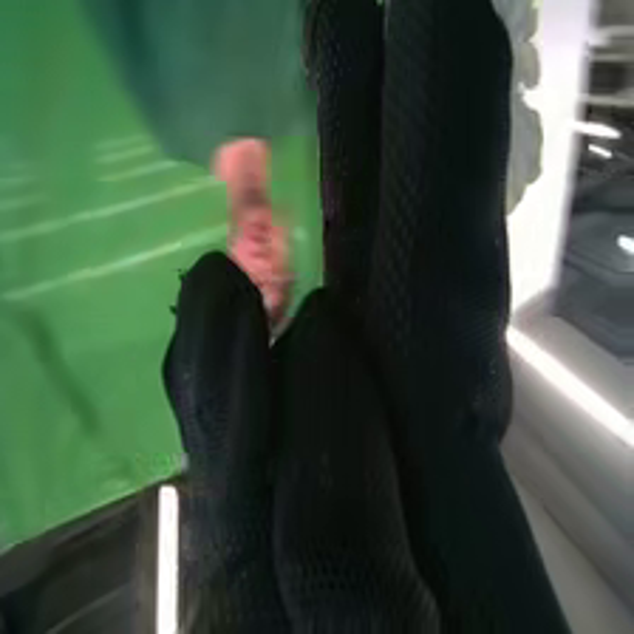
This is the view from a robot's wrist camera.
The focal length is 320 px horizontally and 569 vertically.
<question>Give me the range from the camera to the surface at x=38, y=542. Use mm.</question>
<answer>2015 mm.</answer>
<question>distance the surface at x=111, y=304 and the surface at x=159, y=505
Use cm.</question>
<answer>129.3 cm.</answer>
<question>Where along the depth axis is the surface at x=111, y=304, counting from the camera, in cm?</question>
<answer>102.0 cm.</answer>
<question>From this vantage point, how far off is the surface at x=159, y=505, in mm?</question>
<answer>2040 mm.</answer>
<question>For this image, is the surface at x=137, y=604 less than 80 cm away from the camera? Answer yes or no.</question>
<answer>No.</answer>
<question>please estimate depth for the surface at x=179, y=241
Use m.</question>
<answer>1.046 m.</answer>
